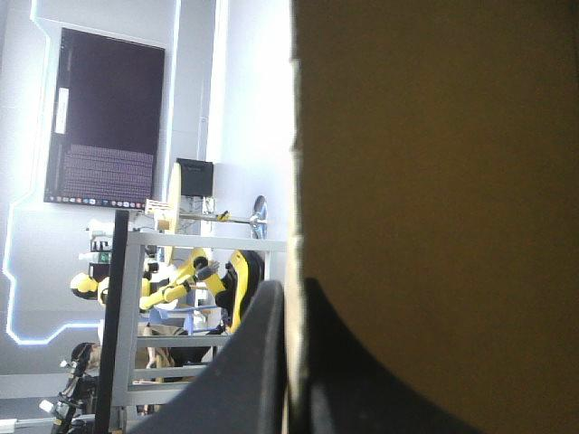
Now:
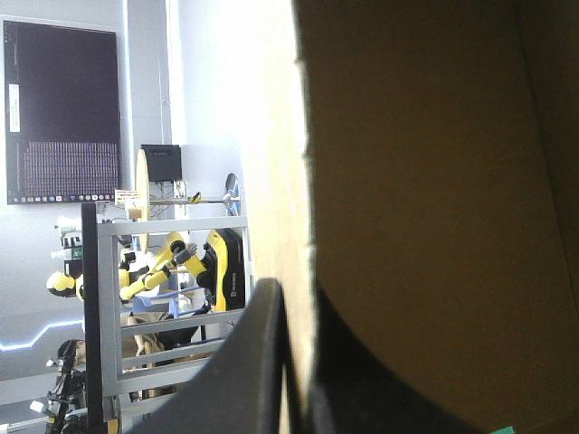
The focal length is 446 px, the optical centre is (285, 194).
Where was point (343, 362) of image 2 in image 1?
on the gripper
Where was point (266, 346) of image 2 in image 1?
on the gripper
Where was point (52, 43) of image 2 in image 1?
[105, 54]
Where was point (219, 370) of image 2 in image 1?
on the gripper
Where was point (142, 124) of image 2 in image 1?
[180, 138]
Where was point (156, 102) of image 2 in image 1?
[195, 118]
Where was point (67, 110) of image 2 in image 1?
[111, 118]
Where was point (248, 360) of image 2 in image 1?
on the gripper
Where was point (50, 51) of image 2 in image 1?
[102, 60]
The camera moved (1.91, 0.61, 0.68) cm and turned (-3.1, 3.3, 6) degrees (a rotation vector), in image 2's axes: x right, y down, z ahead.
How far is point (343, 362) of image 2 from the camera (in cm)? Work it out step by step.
Same point in image 1: it moves with the camera, so can't triangulate
Depth by eye ~ 7.8 cm
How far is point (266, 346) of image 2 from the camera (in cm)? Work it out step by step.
Same point in image 1: it moves with the camera, so can't triangulate
Depth by eye ~ 8.3 cm
